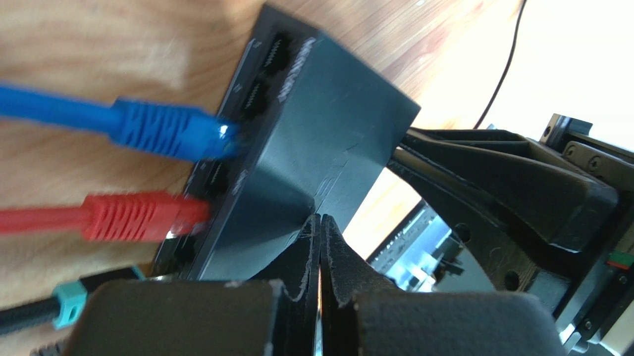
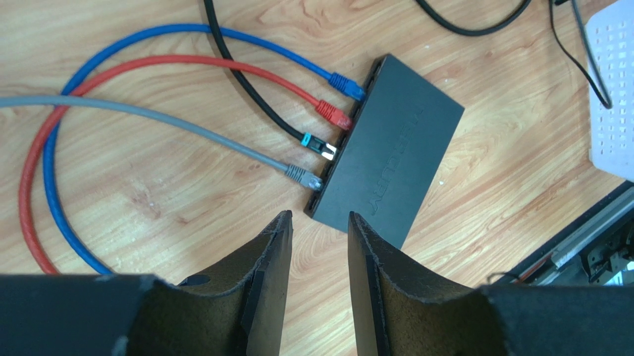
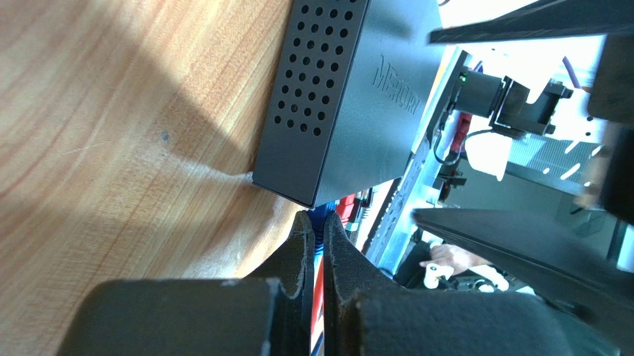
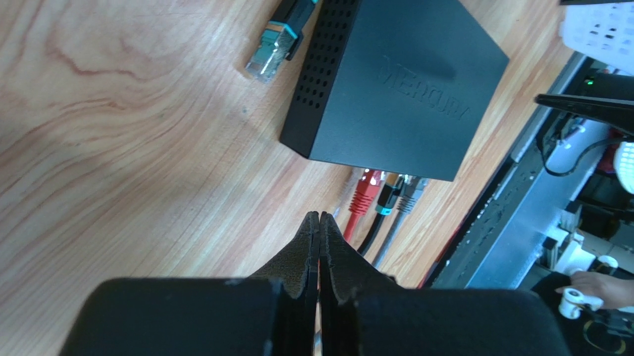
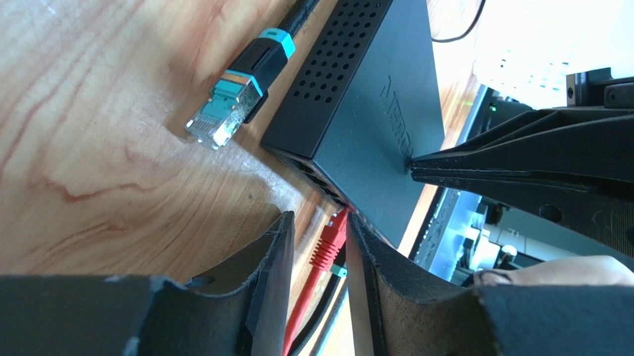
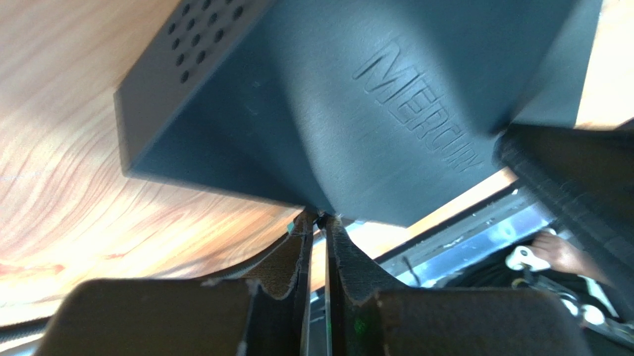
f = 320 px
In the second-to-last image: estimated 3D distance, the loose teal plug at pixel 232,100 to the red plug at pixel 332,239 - 9.3 cm
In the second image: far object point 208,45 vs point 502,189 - Point 502,189
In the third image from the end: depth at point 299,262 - 8.7 cm
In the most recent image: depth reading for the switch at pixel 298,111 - 6.9 cm
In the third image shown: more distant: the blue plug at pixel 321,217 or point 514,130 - Point 514,130
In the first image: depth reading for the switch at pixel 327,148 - 12.8 cm
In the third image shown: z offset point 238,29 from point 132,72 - 2.1 cm
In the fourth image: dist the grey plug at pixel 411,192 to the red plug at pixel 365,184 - 5.7 cm
